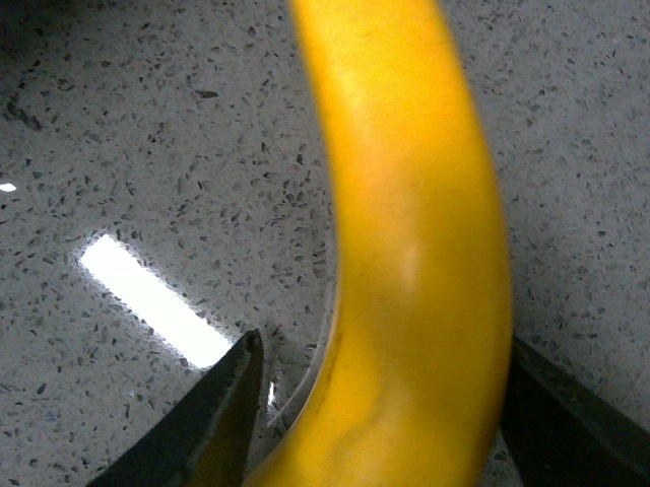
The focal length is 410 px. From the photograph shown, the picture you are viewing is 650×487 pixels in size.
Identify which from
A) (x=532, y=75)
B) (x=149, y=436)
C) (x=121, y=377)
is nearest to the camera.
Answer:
(x=149, y=436)

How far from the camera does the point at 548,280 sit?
0.395 feet

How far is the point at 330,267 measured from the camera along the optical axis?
11.5cm

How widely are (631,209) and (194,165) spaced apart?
134 millimetres

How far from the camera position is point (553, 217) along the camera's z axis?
0.123 m

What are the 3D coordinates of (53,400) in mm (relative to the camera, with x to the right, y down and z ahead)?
(-71, 40, 104)

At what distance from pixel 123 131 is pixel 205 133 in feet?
0.077

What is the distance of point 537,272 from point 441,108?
69 mm

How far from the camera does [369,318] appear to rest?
0.075 m

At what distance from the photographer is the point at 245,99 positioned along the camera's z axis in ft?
0.403

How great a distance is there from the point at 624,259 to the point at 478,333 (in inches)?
3.17

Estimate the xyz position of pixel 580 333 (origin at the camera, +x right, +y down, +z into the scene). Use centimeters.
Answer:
(7.5, 2.5, 11.8)

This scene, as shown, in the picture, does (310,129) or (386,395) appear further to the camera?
(310,129)

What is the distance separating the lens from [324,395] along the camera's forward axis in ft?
0.265

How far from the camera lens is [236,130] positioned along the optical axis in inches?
4.75

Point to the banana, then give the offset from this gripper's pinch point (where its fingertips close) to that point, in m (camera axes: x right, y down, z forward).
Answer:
(416, 255), offset (0.009, -0.021, -0.027)

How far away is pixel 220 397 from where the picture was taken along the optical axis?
0.242ft

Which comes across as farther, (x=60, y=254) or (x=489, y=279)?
(x=60, y=254)
